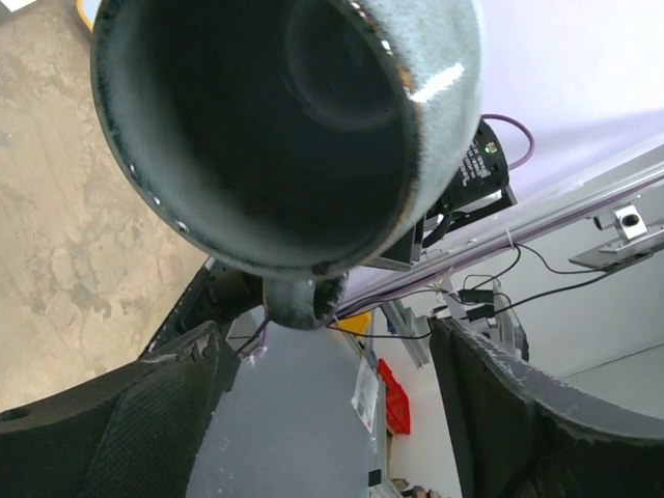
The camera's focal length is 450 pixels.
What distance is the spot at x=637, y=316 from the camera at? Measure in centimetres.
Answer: 296.0
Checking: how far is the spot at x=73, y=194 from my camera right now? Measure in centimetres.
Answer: 49.1
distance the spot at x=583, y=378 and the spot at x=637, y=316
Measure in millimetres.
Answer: 586
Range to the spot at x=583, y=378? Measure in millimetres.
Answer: 3157
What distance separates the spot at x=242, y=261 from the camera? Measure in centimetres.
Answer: 12.3
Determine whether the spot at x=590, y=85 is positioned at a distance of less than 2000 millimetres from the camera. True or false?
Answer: true
